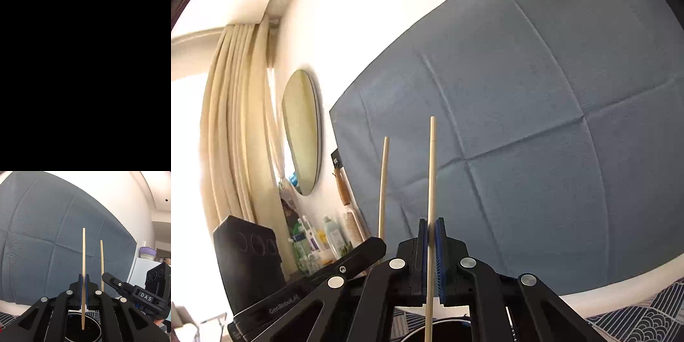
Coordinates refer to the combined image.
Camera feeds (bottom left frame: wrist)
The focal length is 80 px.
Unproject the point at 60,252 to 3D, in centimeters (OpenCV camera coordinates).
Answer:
(-9.8, -1.6, 31.2)

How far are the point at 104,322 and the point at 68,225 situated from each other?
1.088 ft

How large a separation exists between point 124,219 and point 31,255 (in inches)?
26.03

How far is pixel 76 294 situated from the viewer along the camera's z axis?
7.7cm

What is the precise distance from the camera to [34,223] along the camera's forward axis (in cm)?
23.0

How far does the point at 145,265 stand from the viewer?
0.72 metres

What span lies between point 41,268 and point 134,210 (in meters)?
0.96

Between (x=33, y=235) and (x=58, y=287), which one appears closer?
(x=33, y=235)

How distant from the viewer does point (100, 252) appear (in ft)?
1.45

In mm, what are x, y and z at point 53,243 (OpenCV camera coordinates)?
(-121, -50, 288)

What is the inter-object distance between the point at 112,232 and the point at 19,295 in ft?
1.98

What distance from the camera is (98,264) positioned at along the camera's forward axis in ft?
1.48

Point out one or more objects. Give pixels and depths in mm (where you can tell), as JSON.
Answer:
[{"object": "round black holder", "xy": [91, 334]}, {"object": "white fridge", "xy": [143, 271], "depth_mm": 722}, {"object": "blue cloth", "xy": [37, 243], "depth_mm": 252}, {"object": "pale wooden chopstick", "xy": [83, 252]}]

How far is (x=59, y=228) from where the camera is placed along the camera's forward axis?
29.2 centimetres

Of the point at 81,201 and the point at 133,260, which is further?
the point at 133,260

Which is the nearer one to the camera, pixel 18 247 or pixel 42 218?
pixel 18 247

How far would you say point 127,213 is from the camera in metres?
0.57

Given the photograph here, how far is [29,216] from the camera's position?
0.21 m
